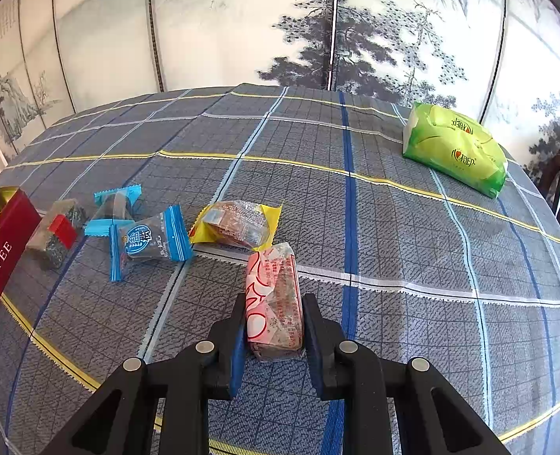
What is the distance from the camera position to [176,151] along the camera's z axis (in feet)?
0.788

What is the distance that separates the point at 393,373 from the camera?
65mm

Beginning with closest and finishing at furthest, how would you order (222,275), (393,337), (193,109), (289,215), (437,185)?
(393,337) < (222,275) < (289,215) < (437,185) < (193,109)

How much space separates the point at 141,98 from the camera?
43.9 centimetres

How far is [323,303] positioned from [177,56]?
727 mm

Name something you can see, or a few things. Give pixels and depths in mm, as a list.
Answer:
- tablecloth [410,247]: 157 mm
- pink-wrapped bar [273,298]: 99 mm

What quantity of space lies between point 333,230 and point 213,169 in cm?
12.4

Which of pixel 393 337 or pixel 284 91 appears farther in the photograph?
pixel 284 91

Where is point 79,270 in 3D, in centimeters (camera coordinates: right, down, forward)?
(-15.3, 3.0, 13.5)

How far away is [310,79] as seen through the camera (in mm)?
517

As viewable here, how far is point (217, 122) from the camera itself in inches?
11.45

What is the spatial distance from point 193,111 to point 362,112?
0.262 metres

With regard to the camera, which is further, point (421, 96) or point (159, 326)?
point (421, 96)

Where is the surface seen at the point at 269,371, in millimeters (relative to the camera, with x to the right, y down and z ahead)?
(-5, 70, 103)

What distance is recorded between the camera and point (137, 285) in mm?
132

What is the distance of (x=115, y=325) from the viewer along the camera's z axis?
0.112 meters

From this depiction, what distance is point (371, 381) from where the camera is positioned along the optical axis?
0.058 m

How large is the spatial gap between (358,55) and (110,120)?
559mm
